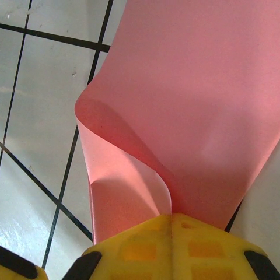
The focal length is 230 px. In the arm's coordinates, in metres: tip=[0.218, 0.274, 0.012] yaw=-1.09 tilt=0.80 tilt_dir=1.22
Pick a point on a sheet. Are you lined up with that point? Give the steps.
Sheet: at (213, 87)
Where the gripper would land if lowered straight down: (176, 225)
Gap right in the picture ≈ 0.020 m
Gap up in the picture ≈ 0.054 m
Picture right, in the arm's axes = (cos(yaw), sin(yaw)) = (cos(-1.09), sin(-1.09)) = (0.462, -0.887)
Picture up, in the arm's axes = (-sin(yaw), cos(yaw)) = (0.887, 0.462)
Move = gap right × picture right + gap up × picture up = 0.020 × (0.462, -0.887) + 0.054 × (0.887, 0.462) = (0.057, 0.007) m
Target = tip + move = (0.218, 0.274) + (0.057, 0.007) = (0.275, 0.281) m
Distance to move = √(0.057² + 0.007²) = 0.057 m
Lined up (within 0.02 m)? 0.057 ≥ 0.02, so no
